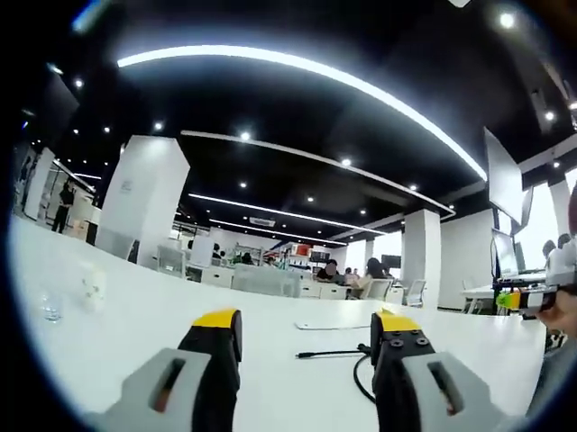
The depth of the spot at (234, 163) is 3.73 m.
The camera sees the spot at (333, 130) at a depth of 2.63 m.
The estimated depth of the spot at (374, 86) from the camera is 1.39 m.
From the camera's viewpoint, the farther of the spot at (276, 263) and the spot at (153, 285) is the spot at (276, 263).
